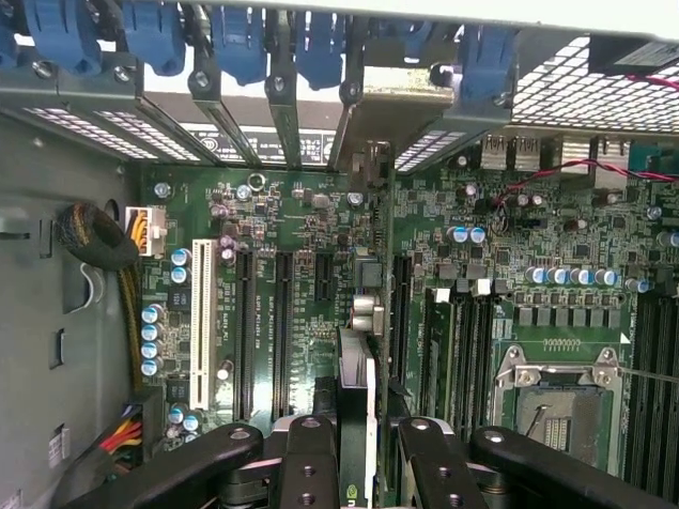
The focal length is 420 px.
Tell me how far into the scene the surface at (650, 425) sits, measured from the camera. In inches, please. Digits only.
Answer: 9.4
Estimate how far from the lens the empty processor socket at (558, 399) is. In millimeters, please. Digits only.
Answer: 234
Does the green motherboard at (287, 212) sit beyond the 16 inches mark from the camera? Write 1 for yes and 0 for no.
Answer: 0
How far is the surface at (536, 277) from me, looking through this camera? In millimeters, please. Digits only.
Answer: 223
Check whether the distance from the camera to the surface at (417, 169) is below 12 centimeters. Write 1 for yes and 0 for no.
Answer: 0
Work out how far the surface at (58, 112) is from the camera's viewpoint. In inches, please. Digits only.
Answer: 4.9
